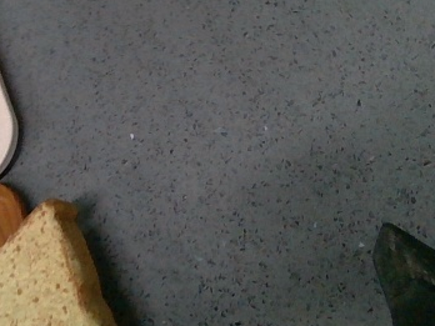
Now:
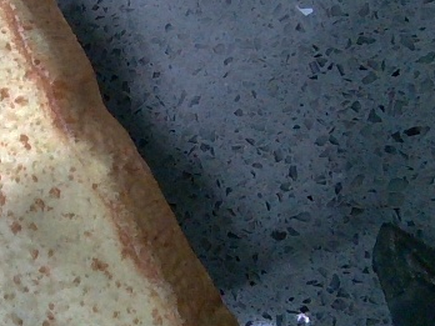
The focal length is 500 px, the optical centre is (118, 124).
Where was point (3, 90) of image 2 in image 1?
[57, 284]
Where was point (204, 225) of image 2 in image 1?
out of view
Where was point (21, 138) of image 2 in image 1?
[63, 307]
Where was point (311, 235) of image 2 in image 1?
out of view
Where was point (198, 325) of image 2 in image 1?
out of view
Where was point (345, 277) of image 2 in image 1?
out of view
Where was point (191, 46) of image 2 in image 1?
[148, 268]
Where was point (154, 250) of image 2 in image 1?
out of view
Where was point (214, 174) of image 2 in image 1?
out of view
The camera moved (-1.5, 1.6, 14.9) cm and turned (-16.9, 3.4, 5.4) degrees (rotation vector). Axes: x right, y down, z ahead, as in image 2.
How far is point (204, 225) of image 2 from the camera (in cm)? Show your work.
Match in image 1: out of view, so can't triangulate
Estimated depth ~ 12.6 cm
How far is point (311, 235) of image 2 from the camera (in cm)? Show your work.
Match in image 1: out of view, so can't triangulate
Estimated depth ~ 11.4 cm
